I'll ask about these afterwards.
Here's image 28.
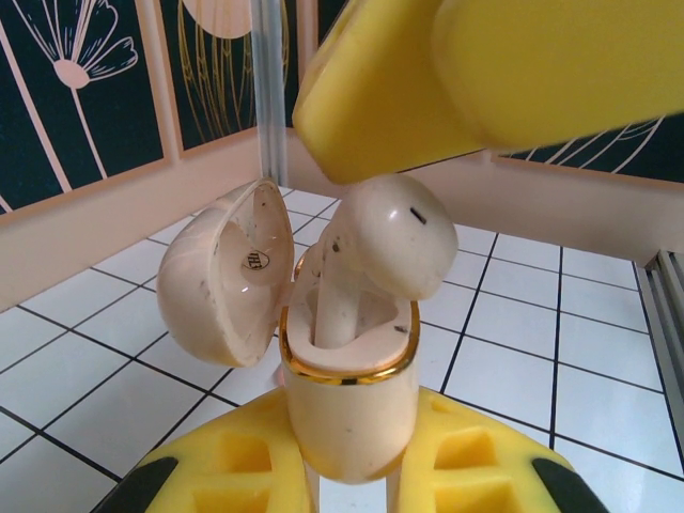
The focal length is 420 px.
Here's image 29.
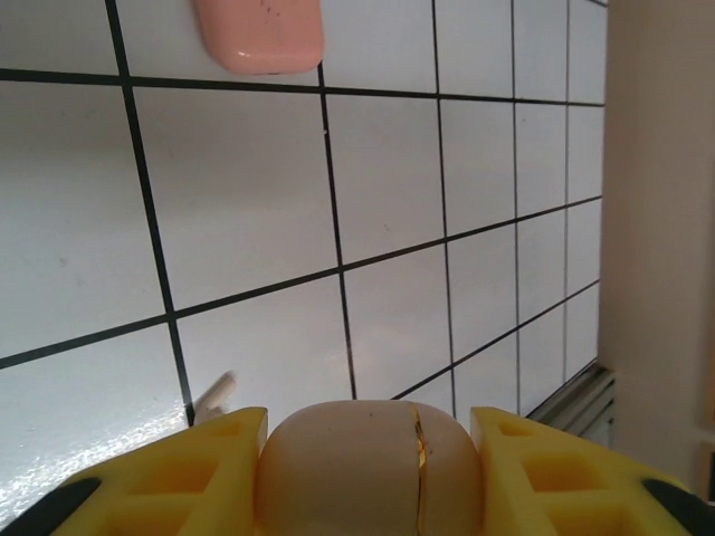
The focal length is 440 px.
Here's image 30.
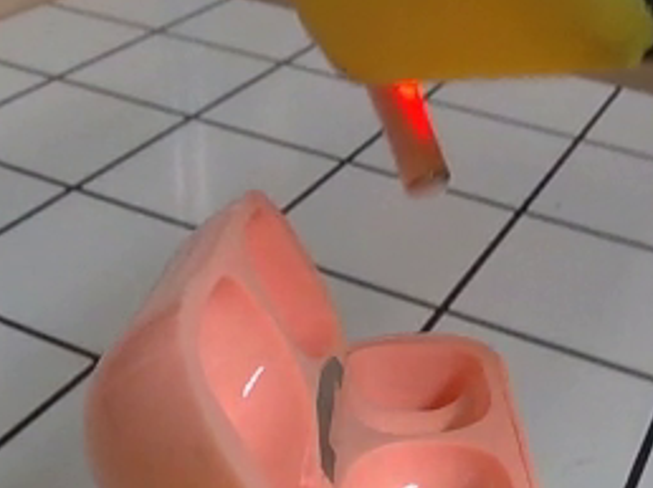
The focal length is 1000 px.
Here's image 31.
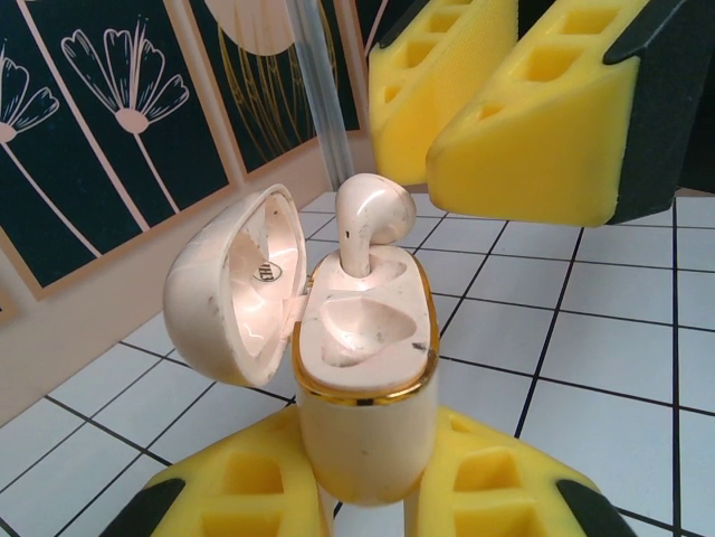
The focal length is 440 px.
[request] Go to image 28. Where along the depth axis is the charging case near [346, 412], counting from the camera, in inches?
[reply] 2.5
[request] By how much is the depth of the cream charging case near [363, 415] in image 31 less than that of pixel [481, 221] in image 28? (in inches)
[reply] 28.5
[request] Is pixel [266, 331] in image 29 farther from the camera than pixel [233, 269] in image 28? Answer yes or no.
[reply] Yes
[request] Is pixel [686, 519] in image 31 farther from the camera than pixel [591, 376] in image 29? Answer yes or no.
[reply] No
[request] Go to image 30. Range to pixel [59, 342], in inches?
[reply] 15.8
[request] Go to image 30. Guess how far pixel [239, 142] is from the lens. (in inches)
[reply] 22.0
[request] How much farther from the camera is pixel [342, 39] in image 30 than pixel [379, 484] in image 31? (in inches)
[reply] 1.6
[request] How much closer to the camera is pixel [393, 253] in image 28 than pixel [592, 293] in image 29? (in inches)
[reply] 18.1
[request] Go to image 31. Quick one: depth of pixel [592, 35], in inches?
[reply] 3.3
